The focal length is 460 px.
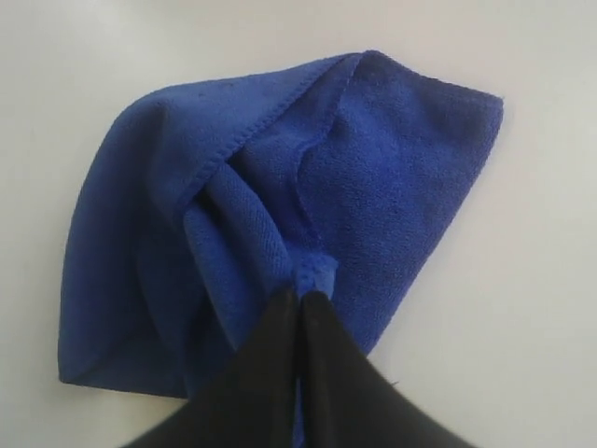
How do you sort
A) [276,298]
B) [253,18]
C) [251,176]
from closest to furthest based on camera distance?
[276,298], [251,176], [253,18]

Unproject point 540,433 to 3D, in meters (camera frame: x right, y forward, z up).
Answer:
(0.111, 0.211, -0.104)

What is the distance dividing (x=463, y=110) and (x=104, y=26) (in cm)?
25.6

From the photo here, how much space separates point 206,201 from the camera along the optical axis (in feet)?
0.545

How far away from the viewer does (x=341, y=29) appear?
0.290 metres

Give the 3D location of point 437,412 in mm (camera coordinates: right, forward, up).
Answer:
(67, 222, -100)

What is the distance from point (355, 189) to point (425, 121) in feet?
0.191

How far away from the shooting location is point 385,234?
22.6 cm

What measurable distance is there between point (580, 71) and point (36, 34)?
1.201 ft

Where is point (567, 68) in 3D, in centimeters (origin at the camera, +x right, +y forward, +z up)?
(14.7, 25.2, 7.4)

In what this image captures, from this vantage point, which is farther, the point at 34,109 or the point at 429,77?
the point at 34,109

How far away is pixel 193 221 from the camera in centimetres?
16.4

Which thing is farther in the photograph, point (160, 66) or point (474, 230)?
point (160, 66)

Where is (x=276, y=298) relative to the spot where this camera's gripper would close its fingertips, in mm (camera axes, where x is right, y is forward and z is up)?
(-4, -11, 10)

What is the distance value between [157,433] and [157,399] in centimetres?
21.4

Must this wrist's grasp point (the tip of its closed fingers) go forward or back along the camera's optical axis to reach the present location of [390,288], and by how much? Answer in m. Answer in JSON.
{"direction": "forward", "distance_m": 0.102}

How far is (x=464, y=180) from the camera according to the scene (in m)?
0.239

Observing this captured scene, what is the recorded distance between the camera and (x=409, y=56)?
0.275m

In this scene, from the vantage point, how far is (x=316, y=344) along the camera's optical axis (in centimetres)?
8.9

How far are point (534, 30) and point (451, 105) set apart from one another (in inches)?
2.71

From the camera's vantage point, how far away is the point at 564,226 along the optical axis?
0.232m

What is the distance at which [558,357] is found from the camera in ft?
0.713

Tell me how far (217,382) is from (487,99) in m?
0.224

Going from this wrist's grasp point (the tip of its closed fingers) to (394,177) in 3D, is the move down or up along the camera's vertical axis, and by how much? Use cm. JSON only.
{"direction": "up", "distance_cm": 4.5}

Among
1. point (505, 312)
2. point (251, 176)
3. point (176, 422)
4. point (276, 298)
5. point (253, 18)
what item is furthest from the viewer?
point (253, 18)

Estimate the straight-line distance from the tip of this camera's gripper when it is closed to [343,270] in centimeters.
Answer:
10.2
